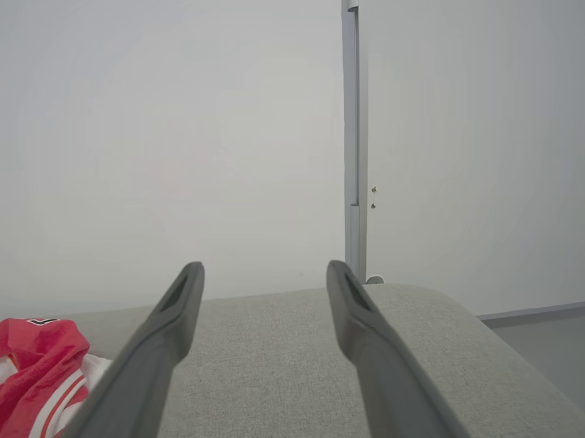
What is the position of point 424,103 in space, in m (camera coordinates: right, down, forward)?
(0.284, -0.252, 0.683)

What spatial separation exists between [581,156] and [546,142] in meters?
0.11

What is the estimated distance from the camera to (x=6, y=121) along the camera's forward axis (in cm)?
47.4

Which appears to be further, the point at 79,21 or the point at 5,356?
the point at 79,21

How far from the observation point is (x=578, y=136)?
2.572ft

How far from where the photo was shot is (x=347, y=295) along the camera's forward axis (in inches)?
3.54

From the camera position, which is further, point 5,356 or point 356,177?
point 356,177

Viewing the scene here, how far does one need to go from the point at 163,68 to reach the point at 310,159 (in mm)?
322

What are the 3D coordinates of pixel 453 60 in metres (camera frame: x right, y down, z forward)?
(0.341, -0.337, 0.669)

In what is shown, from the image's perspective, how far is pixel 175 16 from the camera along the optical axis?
49.5 cm

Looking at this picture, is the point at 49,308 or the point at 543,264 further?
the point at 543,264

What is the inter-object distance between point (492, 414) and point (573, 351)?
968mm

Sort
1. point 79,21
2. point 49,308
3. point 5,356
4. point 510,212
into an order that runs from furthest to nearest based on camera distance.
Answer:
point 510,212, point 49,308, point 79,21, point 5,356

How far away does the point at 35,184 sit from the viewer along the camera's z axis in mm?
512

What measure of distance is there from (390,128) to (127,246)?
61.4 centimetres

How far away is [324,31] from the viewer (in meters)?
0.56

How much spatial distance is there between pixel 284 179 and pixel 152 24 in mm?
365

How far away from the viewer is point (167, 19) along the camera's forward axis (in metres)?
0.49

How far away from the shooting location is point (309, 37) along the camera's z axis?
553mm

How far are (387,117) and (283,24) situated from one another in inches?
11.40

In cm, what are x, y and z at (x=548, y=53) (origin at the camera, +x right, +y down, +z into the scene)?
(57.1, -37.2, 70.9)

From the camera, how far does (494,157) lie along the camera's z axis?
759mm

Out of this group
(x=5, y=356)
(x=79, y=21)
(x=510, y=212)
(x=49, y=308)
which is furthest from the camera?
(x=510, y=212)
